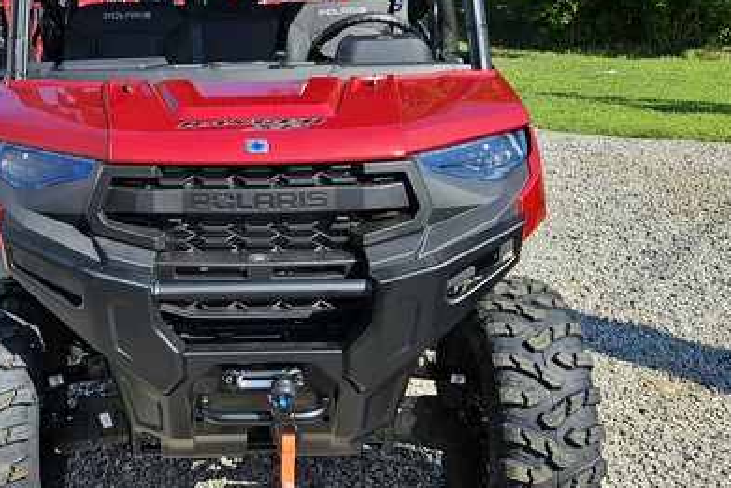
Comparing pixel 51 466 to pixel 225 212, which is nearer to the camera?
pixel 225 212

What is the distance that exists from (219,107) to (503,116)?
71 centimetres

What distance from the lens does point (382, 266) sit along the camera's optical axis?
93.7 inches

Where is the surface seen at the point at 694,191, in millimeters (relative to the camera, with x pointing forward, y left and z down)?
(7495, -2243, -384)

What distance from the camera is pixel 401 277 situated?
2.38 metres

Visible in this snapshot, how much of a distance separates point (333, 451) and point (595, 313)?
267 centimetres

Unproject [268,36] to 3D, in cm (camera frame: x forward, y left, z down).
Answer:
(346, 33, -72)

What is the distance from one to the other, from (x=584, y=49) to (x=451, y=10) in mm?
15289

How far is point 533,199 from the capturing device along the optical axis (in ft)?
8.70

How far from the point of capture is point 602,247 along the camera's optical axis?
6.13m

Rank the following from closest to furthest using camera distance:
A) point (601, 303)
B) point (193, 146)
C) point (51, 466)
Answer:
1. point (193, 146)
2. point (51, 466)
3. point (601, 303)

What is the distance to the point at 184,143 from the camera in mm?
2331

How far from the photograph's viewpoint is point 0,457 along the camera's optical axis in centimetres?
252

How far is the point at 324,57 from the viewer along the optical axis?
132 inches

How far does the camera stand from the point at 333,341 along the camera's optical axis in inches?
97.1

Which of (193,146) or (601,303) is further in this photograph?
(601,303)

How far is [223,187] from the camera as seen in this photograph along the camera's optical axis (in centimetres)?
236

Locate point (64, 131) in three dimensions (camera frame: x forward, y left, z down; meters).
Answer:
(2.41, 0.74, -0.27)

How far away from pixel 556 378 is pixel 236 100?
3.52 feet

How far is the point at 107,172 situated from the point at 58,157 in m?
0.17

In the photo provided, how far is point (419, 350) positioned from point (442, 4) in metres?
1.34

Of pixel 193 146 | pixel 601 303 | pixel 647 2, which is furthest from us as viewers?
pixel 647 2
